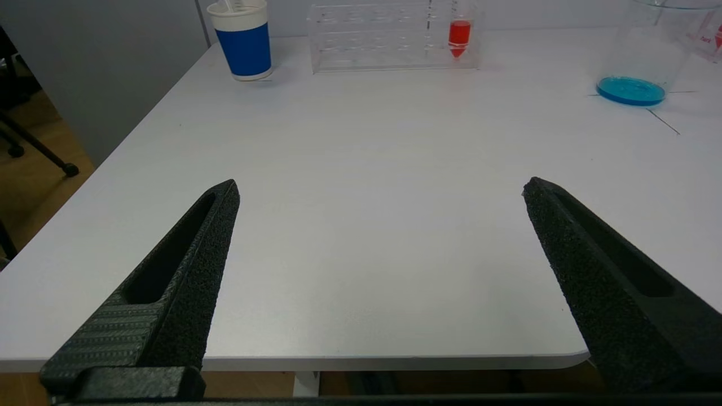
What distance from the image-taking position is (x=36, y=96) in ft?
8.386

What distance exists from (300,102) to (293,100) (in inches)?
0.55

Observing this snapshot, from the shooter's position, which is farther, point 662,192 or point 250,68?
point 250,68

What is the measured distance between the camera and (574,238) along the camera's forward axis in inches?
3.77

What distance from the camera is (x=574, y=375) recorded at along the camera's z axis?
233mm

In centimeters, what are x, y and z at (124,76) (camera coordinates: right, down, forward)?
(-52.9, -28.1, 81.9)

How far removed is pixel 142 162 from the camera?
380mm

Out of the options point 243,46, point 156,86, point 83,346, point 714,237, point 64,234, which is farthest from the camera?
point 156,86

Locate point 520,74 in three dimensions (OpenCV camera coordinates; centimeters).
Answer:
(22.7, -17.4, 50.2)

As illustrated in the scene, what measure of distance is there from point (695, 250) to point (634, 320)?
0.264 metres

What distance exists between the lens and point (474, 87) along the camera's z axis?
477mm

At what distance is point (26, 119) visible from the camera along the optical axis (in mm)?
2343

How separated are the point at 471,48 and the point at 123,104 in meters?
0.812

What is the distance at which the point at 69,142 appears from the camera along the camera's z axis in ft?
6.937

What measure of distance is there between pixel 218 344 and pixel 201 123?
11.76 inches

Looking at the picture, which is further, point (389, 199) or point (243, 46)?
point (243, 46)

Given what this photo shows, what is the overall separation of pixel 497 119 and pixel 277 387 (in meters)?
0.345

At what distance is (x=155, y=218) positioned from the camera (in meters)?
0.313

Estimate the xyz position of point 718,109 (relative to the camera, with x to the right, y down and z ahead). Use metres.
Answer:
(0.404, -0.101, 0.404)

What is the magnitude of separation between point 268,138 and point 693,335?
385 mm

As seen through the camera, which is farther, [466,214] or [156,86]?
[156,86]

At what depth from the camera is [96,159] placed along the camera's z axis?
3.319ft

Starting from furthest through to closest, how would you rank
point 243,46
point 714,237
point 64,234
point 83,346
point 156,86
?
point 156,86
point 243,46
point 64,234
point 714,237
point 83,346
